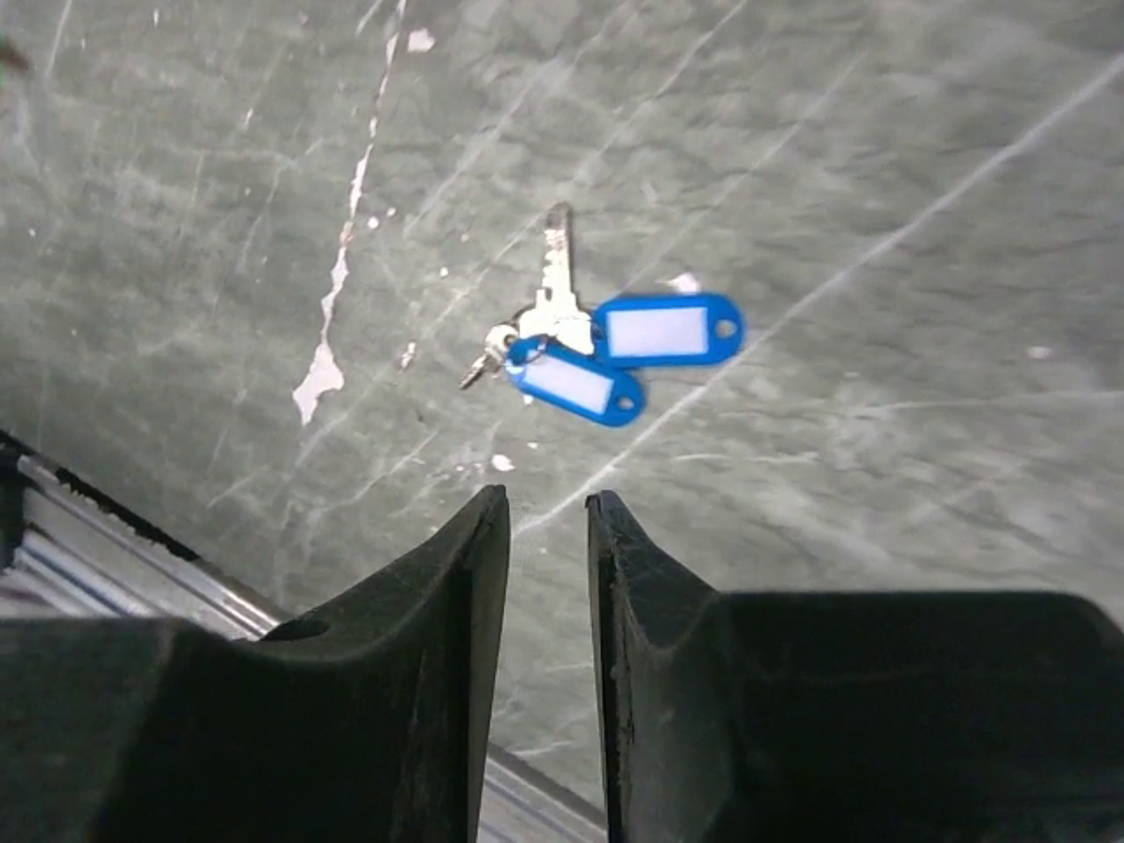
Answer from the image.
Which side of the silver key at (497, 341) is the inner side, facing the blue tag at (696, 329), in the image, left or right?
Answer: Right
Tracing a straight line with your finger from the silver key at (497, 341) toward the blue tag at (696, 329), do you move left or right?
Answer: Right
